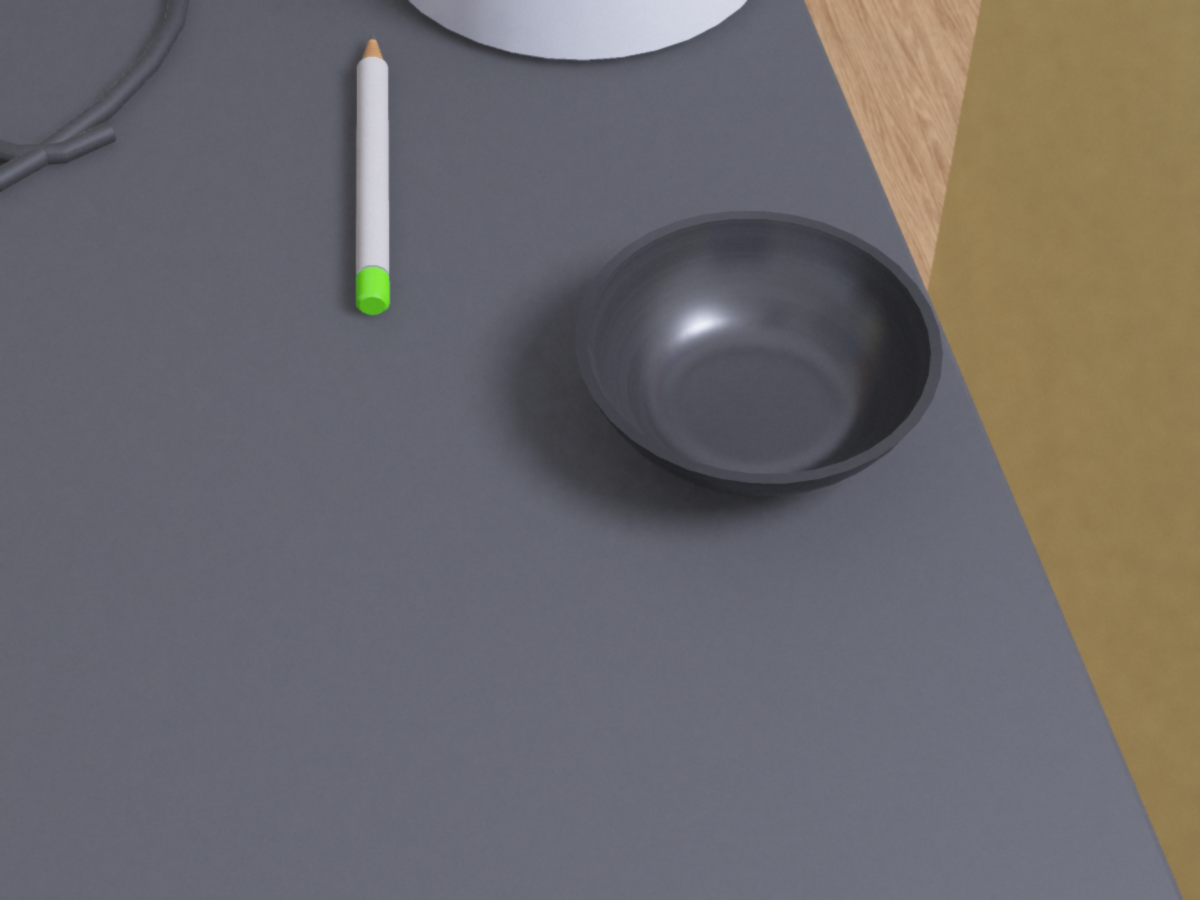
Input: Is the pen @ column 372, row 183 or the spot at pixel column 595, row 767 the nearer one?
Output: the spot at pixel column 595, row 767
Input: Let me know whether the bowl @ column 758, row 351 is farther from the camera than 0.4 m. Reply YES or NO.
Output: YES
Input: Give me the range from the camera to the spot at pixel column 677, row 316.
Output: 0.662 m
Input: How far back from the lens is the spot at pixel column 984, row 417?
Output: 1.380 m
